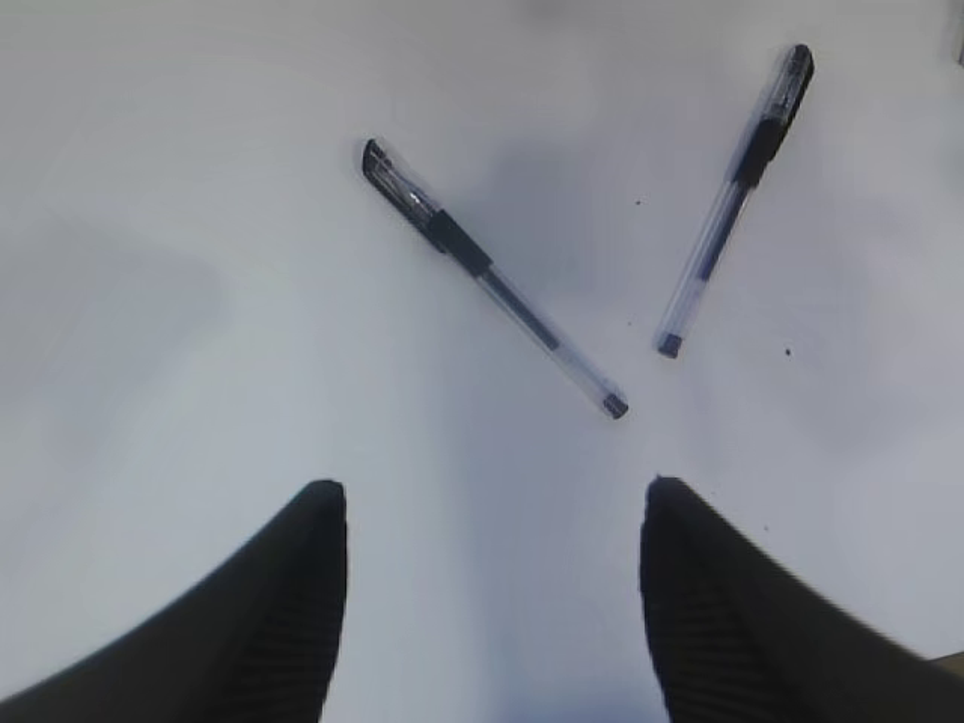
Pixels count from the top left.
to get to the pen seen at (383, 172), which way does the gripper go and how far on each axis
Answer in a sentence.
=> The hand-frame displacement from the fingertips to the pen seen at (383, 172) is 4 cm to the left, 3 cm up and 20 cm forward.
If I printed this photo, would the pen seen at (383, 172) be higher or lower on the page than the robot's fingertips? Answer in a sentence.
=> In the photo, the pen seen at (383, 172) appears higher than the robot's fingertips.
